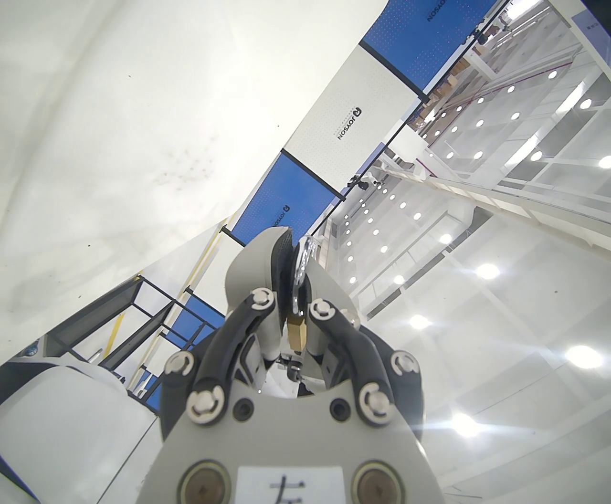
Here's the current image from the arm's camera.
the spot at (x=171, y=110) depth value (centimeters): 17
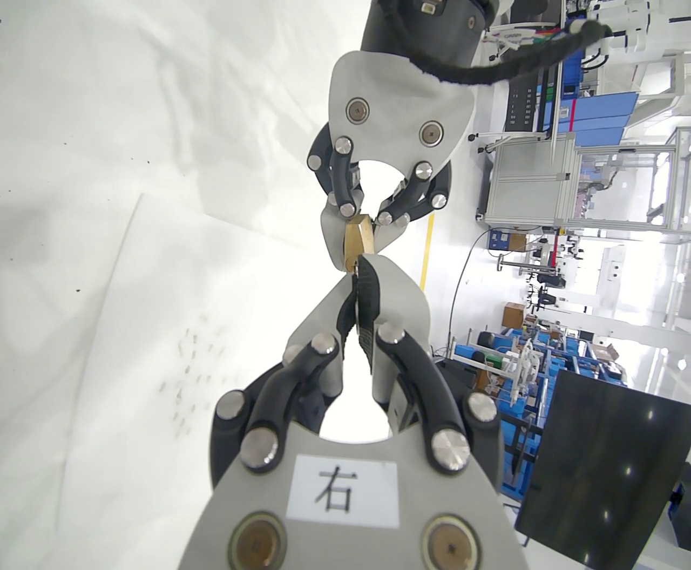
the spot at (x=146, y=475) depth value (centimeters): 22
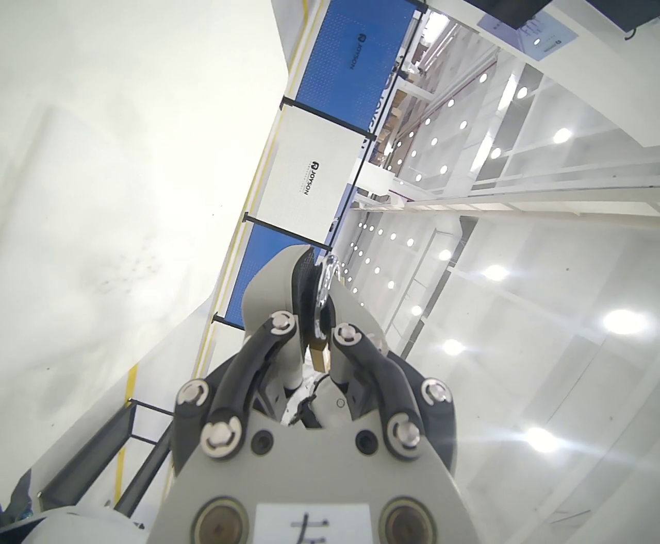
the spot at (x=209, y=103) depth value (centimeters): 30
